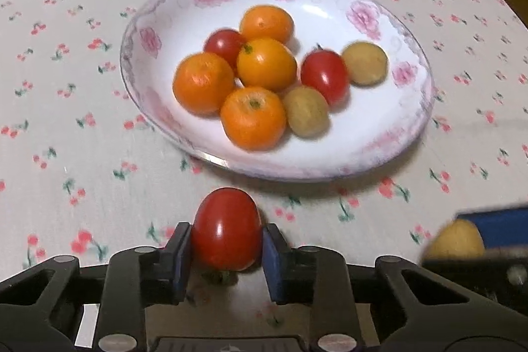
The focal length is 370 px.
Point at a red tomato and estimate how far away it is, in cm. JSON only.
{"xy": [226, 228], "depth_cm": 14.0}
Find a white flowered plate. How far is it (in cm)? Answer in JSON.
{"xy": [384, 118], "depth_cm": 20.3}
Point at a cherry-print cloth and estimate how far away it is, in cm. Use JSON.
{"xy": [24, 154], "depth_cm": 19.5}
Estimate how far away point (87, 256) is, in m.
0.164
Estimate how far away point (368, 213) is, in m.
0.183
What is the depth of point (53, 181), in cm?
18.6
